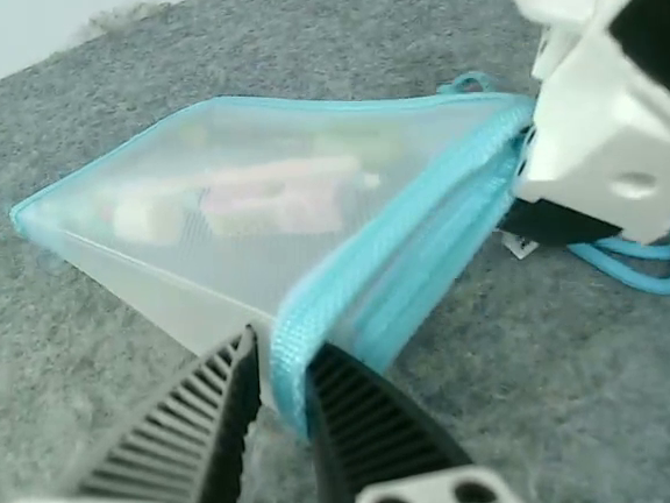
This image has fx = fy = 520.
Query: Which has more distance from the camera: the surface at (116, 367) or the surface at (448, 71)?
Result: surface at (448, 71)
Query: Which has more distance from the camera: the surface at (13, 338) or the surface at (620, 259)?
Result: surface at (13, 338)
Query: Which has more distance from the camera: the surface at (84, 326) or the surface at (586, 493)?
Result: surface at (84, 326)
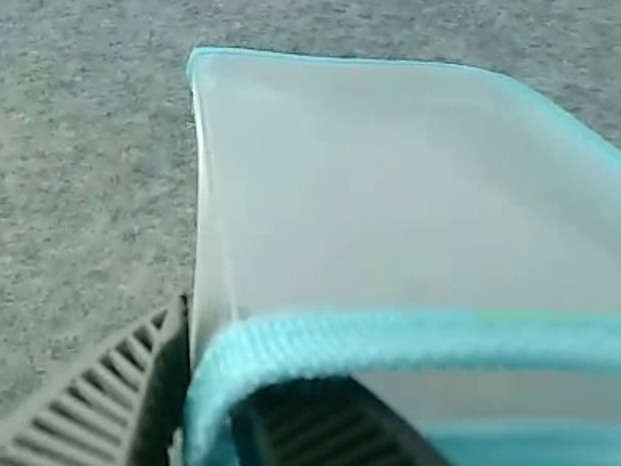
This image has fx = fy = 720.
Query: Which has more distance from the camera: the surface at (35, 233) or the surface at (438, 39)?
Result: surface at (438, 39)
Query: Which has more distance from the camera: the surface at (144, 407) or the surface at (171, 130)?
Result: surface at (171, 130)
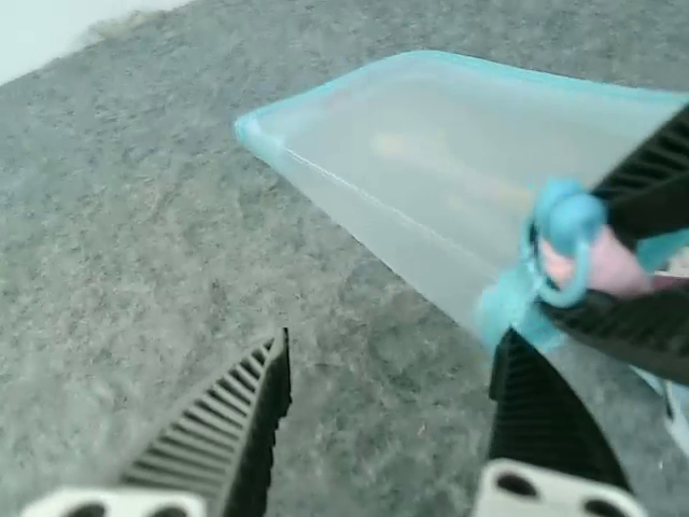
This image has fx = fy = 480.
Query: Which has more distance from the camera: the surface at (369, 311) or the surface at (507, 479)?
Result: surface at (369, 311)
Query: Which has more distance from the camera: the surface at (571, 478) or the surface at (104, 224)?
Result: surface at (104, 224)
